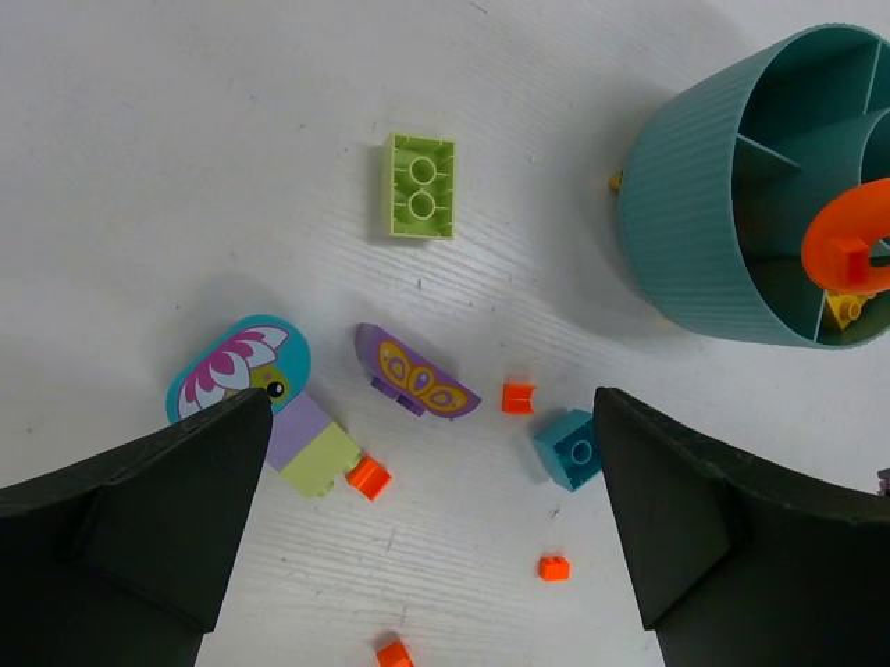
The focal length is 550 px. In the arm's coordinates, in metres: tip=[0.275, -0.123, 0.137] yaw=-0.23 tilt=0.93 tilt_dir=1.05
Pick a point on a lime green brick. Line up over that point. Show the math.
Lime green brick: pixel (331, 455)
Spot straight below the gripper: (344, 370)
Offset right in the image ≈ -0.011 m
Offset up in the image ≈ -0.035 m
Image right, in the arm's axes = (cos(yaw), sin(yaw)) = (cos(-0.23), sin(-0.23)) = (0.974, -0.228)
Image up, in the arm's axes = (-sin(yaw), cos(yaw)) = (0.228, 0.974)
Move = offset right × image right + offset up × image up = -0.011 × (0.974, -0.228) + (-0.035) × (0.228, 0.974) = (-0.019, -0.032) m
New position = tip + move = (0.275, -0.123) + (-0.019, -0.032) = (0.256, -0.155) m
Length of the move = √((-0.019)² + (-0.032)²) = 0.037 m
Already lined up (within 0.02 m)? 0.037 ≥ 0.02, so no
